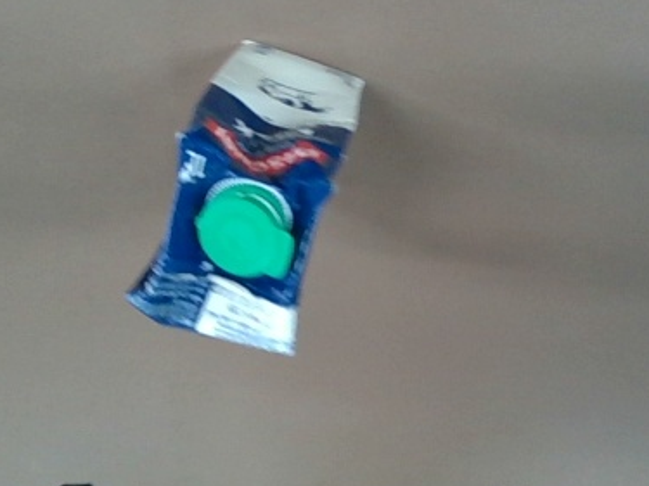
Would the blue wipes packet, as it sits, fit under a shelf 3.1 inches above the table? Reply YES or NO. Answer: NO
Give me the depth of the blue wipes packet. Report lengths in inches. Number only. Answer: 10.9
